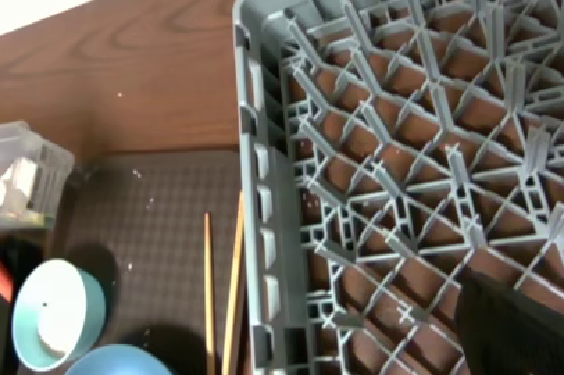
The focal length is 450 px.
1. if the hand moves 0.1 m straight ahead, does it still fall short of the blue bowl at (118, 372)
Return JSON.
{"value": true}
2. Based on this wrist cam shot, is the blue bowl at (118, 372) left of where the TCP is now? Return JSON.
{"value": true}
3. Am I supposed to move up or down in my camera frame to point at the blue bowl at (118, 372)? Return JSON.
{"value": "down"}
